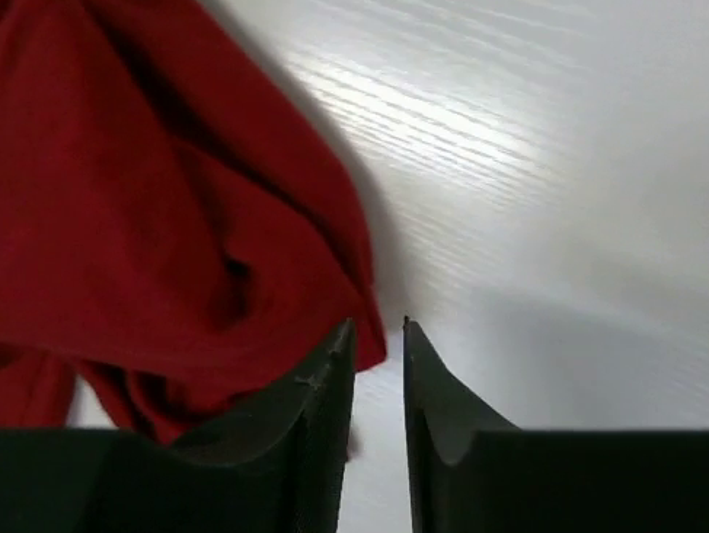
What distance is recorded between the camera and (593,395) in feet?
0.656

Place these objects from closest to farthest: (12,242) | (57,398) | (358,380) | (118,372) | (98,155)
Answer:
1. (98,155)
2. (12,242)
3. (358,380)
4. (118,372)
5. (57,398)

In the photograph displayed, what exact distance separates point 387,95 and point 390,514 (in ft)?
0.560

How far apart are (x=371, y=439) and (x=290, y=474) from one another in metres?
0.179

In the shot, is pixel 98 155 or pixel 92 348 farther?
pixel 92 348

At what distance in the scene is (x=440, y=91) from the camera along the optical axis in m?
0.205

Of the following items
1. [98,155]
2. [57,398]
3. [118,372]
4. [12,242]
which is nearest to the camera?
[98,155]

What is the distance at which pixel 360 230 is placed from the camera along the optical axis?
208mm

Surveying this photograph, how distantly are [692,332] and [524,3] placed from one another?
0.126m

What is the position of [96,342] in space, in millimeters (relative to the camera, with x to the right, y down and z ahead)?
(-88, 26, 203)

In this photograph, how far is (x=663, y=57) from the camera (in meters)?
0.175

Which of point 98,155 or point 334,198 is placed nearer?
point 98,155

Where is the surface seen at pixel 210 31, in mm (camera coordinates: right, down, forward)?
(-54, -88, 217)

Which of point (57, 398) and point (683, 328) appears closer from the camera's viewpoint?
point (683, 328)

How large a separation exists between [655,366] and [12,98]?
0.228 m

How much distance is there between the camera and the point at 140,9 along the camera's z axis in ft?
0.693

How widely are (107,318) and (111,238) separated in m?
0.029

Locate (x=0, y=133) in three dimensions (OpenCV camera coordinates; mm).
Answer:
(-113, -43, 191)

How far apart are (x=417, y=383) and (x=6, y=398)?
0.923ft

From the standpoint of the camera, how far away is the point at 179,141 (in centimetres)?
19.9

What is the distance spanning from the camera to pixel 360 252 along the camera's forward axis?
0.678 ft

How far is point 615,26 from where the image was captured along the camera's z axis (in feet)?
0.589

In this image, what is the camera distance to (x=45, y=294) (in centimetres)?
20.1
